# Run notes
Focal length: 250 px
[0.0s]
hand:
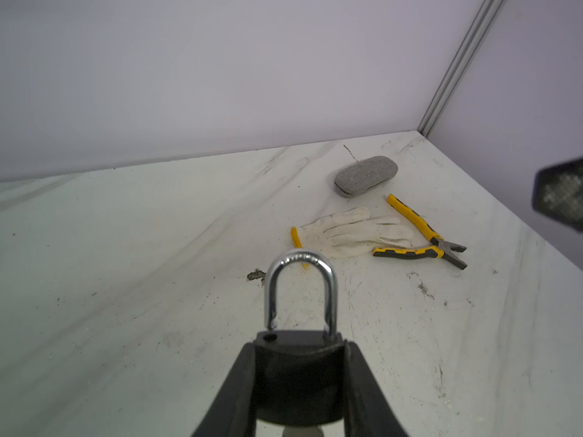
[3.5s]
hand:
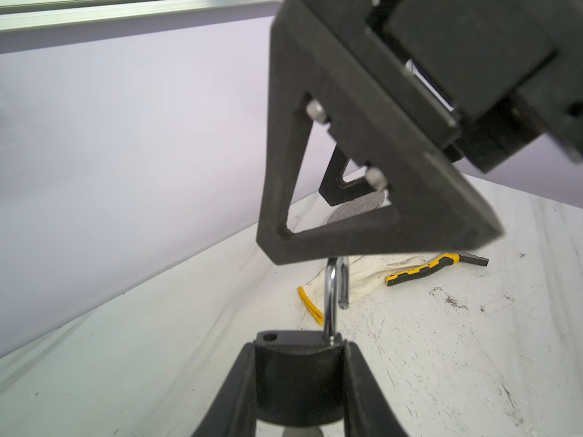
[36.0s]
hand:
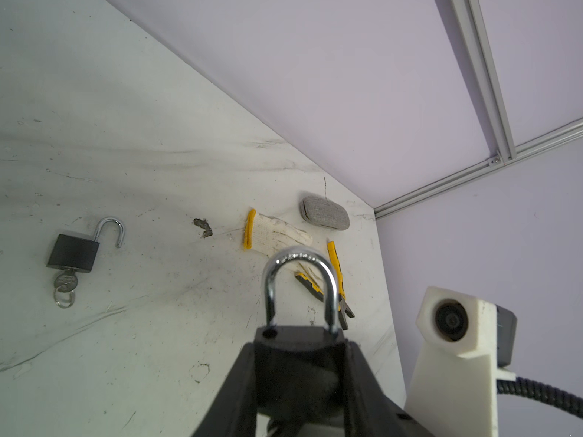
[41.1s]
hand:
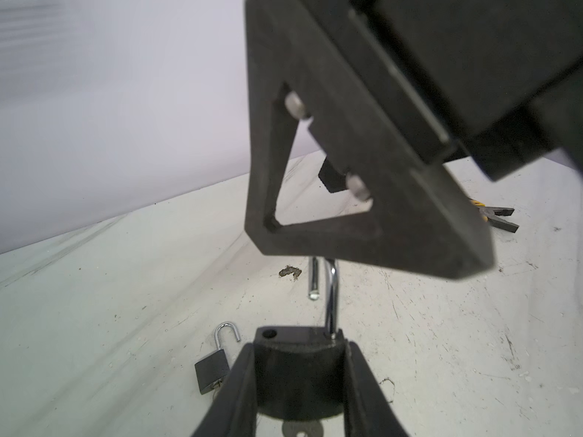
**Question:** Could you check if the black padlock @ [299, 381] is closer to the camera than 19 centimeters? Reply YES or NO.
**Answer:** YES

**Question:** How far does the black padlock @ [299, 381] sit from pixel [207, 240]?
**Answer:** 36.2 centimeters

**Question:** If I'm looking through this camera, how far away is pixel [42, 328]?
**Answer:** 33.4 centimeters

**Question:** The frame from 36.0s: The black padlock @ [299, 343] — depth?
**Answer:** 8.6 centimeters

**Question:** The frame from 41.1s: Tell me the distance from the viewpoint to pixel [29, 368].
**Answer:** 29.9 centimeters

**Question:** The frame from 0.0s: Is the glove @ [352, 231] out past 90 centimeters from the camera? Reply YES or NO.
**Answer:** NO

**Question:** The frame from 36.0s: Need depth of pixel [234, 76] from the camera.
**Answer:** 49.5 centimeters

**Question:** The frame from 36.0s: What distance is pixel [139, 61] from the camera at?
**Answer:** 37.8 centimeters

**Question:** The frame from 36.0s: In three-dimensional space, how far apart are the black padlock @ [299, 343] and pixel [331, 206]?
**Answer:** 49.6 centimeters

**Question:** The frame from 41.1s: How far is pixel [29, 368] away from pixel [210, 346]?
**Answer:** 20.7 centimeters

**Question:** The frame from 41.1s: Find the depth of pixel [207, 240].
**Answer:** 41.7 centimeters

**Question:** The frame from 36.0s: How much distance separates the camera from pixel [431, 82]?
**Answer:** 49.6 centimeters

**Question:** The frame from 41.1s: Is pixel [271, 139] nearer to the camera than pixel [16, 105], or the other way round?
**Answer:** pixel [271, 139]

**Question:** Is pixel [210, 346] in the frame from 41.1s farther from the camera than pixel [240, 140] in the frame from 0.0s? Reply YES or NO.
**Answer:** NO

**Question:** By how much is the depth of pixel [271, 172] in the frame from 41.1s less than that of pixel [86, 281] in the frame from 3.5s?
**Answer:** 38.5 centimeters

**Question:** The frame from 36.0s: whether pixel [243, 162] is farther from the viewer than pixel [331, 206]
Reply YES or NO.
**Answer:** NO

